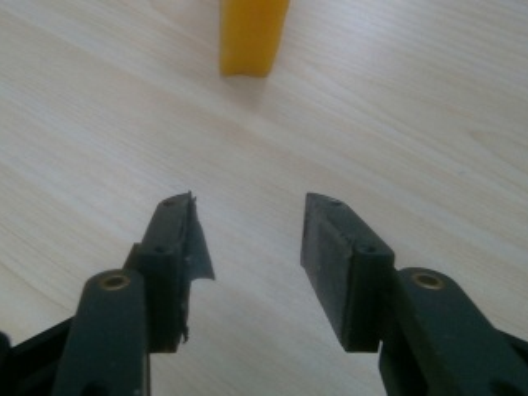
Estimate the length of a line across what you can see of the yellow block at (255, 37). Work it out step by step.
Real size ~ 2.8 cm
Endpoints: (222, 37), (280, 38)
Size in pixels = sqrt((280 - 222)**2 + (38 - 37)**2) = 58 px
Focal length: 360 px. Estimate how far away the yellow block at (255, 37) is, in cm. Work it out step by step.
Distance from the camera = focal length * real size / size in pixels = 360 * 2.8 / 58 = 17.4 cm
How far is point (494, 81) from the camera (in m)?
0.209
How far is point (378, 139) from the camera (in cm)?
18.7
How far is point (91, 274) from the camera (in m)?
0.150
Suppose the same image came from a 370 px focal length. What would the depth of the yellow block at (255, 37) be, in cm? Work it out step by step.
Distance from the camera = focal length * real size / size in pixels = 370 * 2.8 / 58 = 17.9 cm
